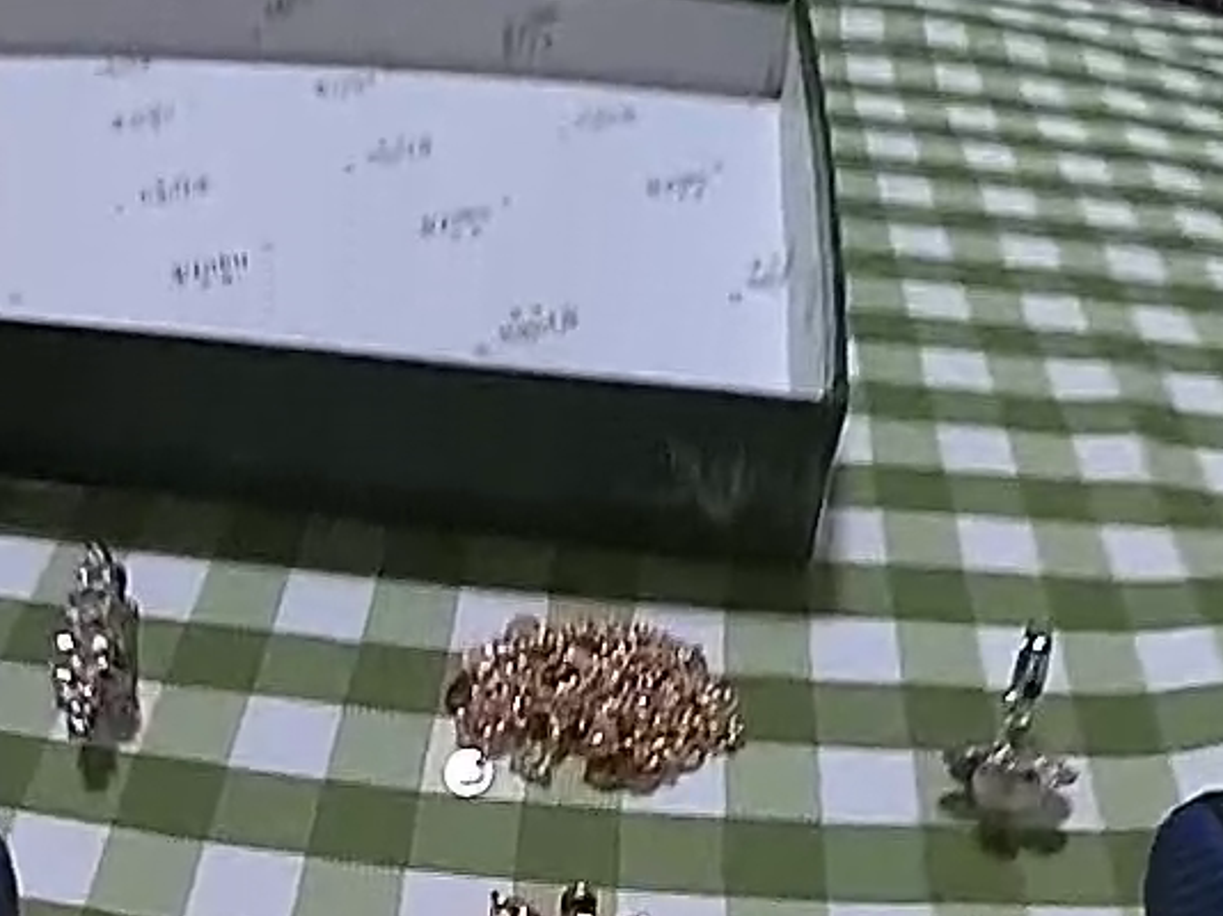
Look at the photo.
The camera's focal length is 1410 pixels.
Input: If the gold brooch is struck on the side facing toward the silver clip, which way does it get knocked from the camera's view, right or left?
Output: Right.
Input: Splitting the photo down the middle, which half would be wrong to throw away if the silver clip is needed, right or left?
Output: Left.
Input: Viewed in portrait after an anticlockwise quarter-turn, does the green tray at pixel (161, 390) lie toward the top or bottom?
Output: Bottom.
